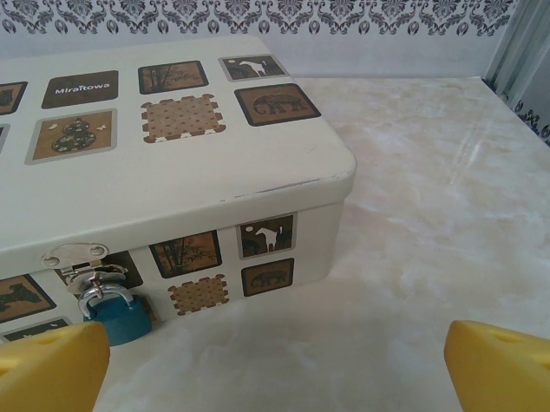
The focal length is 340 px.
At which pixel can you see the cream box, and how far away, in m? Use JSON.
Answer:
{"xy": [172, 171], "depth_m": 0.145}

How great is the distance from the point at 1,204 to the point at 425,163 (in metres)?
0.28

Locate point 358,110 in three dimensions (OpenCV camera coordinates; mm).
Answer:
(86, -98, 350)

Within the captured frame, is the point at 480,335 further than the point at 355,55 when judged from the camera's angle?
No

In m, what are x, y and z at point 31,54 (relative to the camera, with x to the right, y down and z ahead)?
(-0.300, -0.187, 0.419)

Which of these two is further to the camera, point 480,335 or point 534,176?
point 534,176

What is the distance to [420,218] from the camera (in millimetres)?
243

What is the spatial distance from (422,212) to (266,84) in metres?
0.14

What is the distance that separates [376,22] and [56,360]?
0.45 m

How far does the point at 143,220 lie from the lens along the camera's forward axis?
0.13 m

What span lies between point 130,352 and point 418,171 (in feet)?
0.80

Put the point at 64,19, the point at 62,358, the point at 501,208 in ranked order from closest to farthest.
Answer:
the point at 62,358, the point at 501,208, the point at 64,19

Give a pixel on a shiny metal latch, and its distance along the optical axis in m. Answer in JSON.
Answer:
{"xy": [74, 257], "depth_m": 0.128}

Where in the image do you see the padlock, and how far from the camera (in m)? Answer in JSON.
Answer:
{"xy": [111, 316], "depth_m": 0.153}

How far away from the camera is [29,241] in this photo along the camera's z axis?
0.12 m

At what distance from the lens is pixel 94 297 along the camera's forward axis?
0.493 feet

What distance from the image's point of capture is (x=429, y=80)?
15.83 inches

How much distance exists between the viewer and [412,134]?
321 millimetres

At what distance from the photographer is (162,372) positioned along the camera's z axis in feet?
0.55

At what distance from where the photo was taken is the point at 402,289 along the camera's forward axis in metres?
0.20
